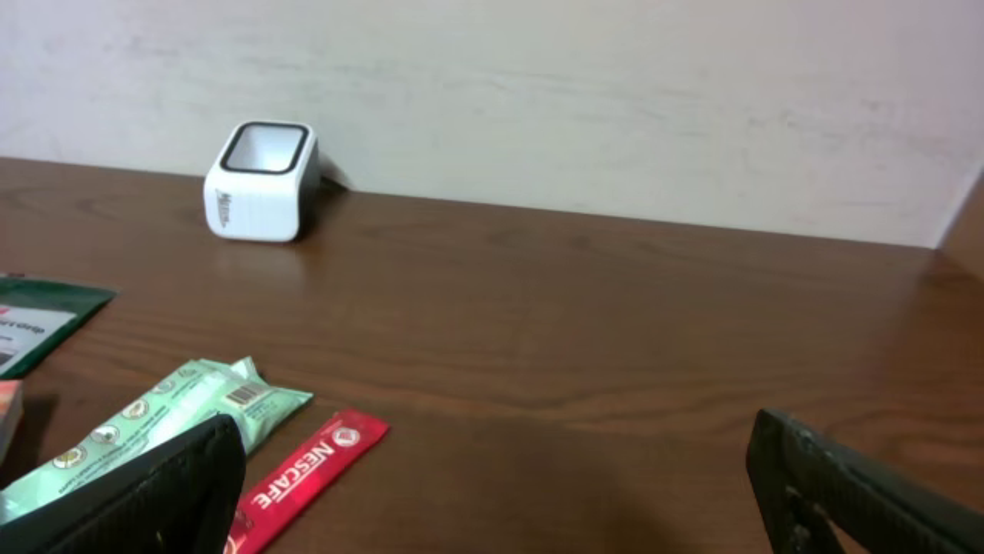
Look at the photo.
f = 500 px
what's the side-to-side gap from the fingers to the red packet at (x=271, y=505)
Use centimeters.
left by 10.8 centimetres
How far away along the pointing direction is the red packet at (x=271, y=505) from the gripper fingertips? Use centimeters.
10.4 centimetres
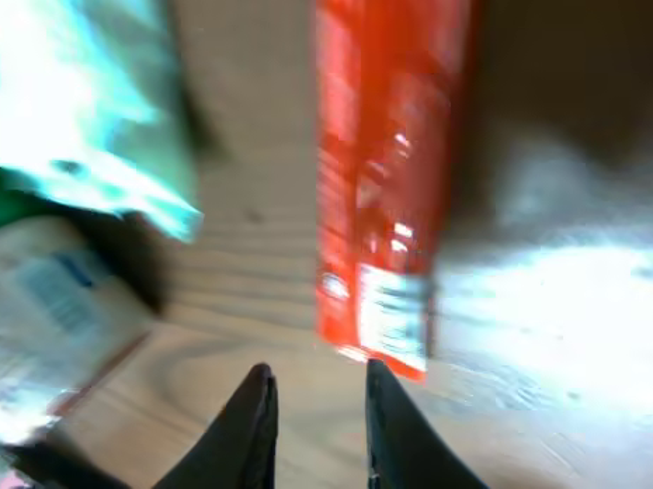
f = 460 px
what's the side-to-side gap from the fingers to the red packet at (x=395, y=25)
Use centimeters.
right by 1.5 centimetres
How far away along the pointing direction is the red packet at (x=395, y=25) from the gripper fingertips? Use centimeters.
2.0 centimetres
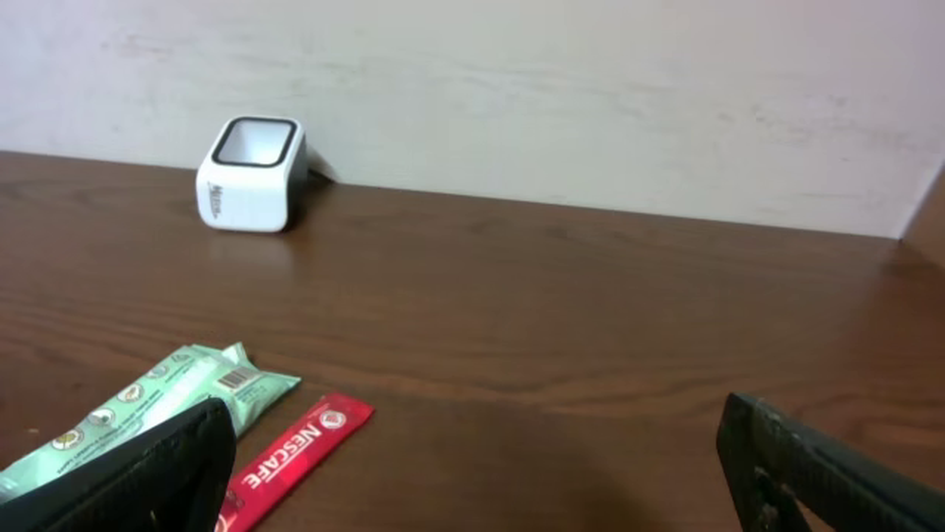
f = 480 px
what's the side-to-side gap from the fingers to the red packet at (x=257, y=488)
Use centimeters.
left by 10.9 centimetres
How far away along the pointing direction is the red packet at (x=257, y=488) from the gripper fingertips? Use centimeters.
10.2 centimetres
